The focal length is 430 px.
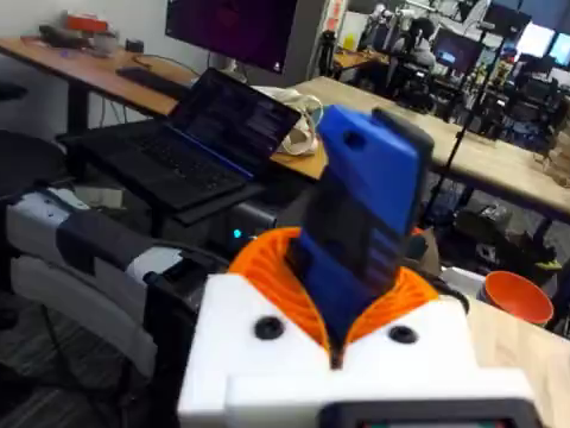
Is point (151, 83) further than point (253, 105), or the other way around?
point (151, 83)

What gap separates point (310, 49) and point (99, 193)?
5.339ft

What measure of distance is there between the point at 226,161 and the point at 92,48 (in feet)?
4.603

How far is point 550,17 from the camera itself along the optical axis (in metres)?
5.010

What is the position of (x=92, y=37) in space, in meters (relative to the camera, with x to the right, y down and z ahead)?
(-0.873, -0.804, 2.038)

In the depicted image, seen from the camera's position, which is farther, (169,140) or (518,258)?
(518,258)

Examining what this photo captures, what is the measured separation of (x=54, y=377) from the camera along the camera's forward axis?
1510 mm

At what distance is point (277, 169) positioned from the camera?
1.414 m

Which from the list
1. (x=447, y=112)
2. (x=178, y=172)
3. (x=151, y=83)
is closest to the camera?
(x=178, y=172)

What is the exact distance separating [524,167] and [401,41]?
2003 mm

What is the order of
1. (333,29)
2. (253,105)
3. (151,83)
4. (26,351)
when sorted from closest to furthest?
1. (253,105)
2. (26,351)
3. (151,83)
4. (333,29)

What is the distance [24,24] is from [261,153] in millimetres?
1597

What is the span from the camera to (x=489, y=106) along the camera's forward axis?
8.788 ft

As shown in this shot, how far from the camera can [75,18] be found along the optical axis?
2.078 m

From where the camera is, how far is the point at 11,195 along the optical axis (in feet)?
1.516

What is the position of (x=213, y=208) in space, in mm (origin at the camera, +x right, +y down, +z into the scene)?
(-144, -11, 895)

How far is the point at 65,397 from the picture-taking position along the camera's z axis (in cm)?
144.6

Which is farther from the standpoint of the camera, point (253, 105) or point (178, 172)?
point (253, 105)

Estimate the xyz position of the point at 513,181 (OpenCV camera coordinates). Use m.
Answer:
(1.123, -0.161, 2.051)

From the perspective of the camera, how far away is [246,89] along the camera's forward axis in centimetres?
109.8

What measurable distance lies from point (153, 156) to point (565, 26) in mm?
5838

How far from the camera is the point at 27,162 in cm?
154.9

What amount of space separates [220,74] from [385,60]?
381.8 centimetres
